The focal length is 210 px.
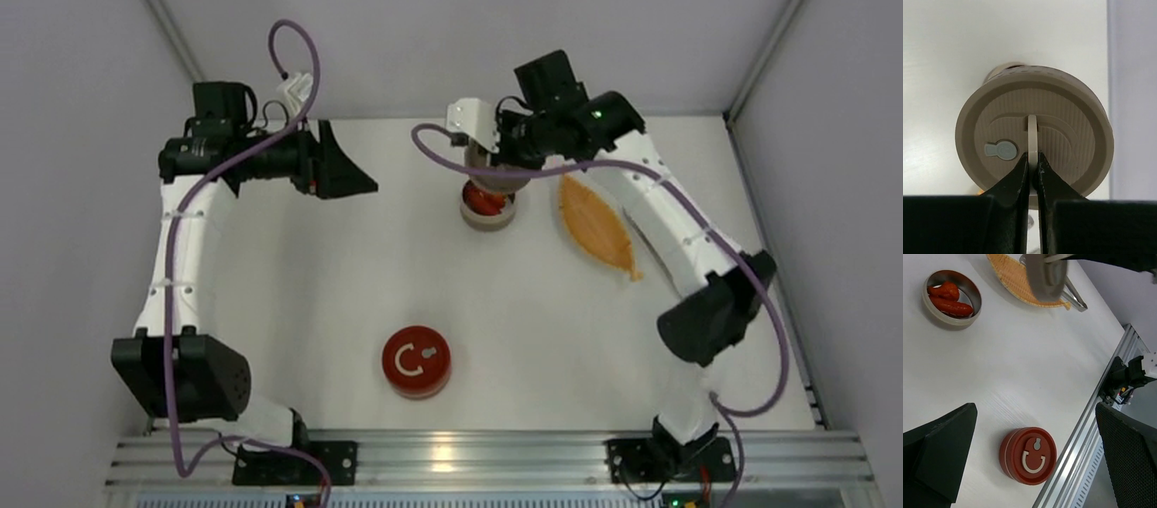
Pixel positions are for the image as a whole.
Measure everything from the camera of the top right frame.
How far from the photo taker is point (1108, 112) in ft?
1.74

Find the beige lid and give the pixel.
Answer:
(1080, 143)

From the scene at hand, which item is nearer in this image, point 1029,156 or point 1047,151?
point 1029,156

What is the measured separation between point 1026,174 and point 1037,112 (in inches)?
1.90

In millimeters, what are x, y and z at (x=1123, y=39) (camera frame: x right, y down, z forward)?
(211, -197, 457)

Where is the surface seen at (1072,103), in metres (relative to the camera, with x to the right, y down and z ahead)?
(0.028, -0.015, 0.135)

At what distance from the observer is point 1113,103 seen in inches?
20.56

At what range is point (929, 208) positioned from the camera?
0.110 feet

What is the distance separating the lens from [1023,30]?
0.39 m

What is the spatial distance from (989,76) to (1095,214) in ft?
1.23

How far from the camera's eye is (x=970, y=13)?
1.143 feet

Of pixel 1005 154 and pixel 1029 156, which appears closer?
pixel 1029 156

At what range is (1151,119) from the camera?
43.6 centimetres

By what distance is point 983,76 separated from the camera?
378 mm

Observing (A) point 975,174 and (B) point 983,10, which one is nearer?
(A) point 975,174

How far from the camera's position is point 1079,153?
149 millimetres

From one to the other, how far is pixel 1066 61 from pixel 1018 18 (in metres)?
0.13

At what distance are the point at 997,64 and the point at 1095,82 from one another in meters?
0.24
